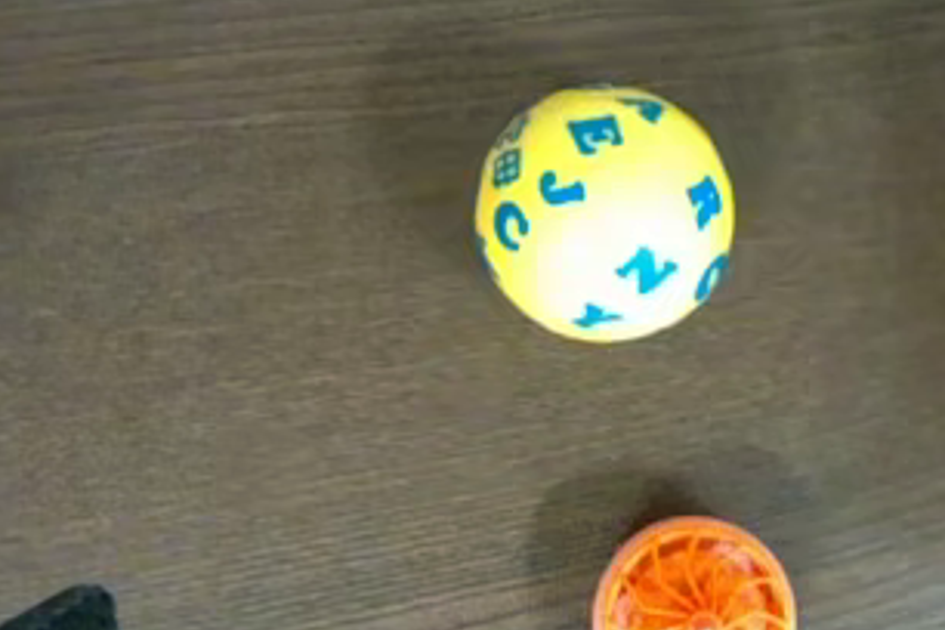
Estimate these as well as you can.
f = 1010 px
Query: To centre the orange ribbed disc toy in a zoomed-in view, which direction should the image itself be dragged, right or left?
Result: left
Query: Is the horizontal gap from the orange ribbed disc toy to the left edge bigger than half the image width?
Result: yes
